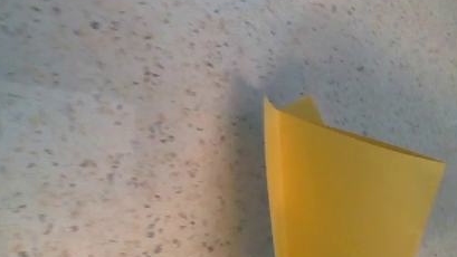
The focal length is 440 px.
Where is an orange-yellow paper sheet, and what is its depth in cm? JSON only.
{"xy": [351, 196], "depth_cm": 17.2}
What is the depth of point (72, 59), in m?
0.155
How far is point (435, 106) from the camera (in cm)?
38.5
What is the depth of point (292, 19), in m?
0.247
